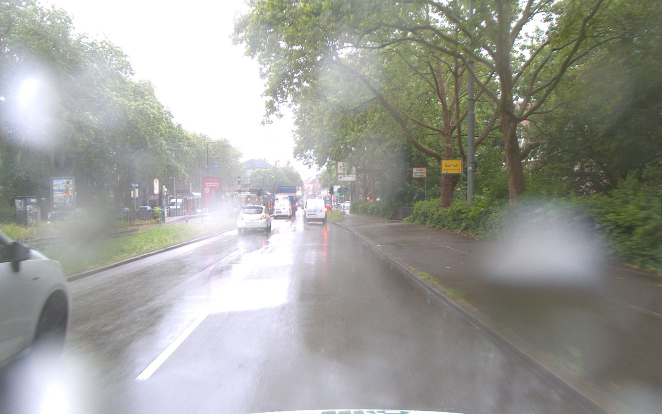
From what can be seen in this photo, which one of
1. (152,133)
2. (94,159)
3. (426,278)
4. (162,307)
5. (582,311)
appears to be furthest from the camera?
(94,159)

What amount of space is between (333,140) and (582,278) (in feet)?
119

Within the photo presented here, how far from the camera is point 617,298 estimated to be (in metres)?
7.95

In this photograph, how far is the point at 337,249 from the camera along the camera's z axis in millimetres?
56689

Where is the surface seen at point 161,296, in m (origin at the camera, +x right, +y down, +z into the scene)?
(-3.00, 1.52, 9.58)

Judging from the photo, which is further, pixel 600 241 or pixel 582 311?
pixel 600 241

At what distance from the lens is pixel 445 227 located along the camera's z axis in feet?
94.7

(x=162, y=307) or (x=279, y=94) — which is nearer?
(x=162, y=307)

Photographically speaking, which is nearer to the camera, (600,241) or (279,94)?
(600,241)

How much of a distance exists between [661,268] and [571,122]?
31.9 meters

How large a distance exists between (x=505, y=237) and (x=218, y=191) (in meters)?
21.9

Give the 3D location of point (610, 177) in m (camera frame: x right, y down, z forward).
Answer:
(18.37, -1.69, 37.38)

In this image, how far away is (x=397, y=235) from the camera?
2510 centimetres

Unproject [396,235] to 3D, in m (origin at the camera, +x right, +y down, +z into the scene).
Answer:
(2.71, 1.36, 25.03)

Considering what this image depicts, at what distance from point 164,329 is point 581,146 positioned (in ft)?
109

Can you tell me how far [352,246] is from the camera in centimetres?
5677

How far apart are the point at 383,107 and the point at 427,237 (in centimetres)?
1351

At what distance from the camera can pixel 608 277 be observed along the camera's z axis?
10134 mm

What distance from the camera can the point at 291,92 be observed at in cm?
3500

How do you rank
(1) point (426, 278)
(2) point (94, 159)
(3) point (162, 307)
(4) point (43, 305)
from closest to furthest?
(4) point (43, 305) < (3) point (162, 307) < (1) point (426, 278) < (2) point (94, 159)

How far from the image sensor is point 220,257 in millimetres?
35924

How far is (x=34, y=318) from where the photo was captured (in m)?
4.89

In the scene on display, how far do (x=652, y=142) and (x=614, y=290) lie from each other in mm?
28638
